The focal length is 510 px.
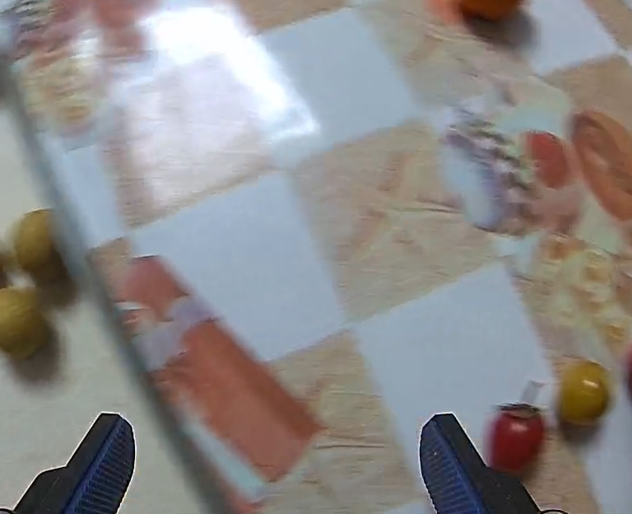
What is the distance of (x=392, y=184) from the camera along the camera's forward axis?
0.193 m

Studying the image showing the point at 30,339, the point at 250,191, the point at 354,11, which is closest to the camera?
the point at 30,339

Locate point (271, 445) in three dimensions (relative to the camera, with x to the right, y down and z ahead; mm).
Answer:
(-15, 65, 168)

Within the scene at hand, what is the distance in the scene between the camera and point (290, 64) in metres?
0.208

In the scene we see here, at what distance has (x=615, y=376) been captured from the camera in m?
0.174

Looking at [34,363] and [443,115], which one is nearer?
[34,363]

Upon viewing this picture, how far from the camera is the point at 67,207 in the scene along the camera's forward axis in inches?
7.59

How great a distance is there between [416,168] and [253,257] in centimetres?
7.2

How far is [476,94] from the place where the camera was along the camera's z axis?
0.205 meters

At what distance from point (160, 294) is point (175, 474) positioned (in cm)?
6.6

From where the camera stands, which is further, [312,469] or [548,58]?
[548,58]

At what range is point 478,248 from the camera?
187mm

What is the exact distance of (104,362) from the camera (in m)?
0.171

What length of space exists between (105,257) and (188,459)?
83mm

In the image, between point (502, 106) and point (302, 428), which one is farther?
point (502, 106)

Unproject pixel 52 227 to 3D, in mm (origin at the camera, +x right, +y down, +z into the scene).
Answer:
(-93, -11, 163)

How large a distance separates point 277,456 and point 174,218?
3.80 inches

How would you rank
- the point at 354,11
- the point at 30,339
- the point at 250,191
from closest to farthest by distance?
the point at 30,339, the point at 250,191, the point at 354,11

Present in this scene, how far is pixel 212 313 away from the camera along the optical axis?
18.0 centimetres

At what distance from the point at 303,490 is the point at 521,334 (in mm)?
98

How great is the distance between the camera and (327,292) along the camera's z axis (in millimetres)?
182

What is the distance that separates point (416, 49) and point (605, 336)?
0.475ft

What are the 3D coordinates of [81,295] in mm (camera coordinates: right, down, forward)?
(-88, 14, 178)
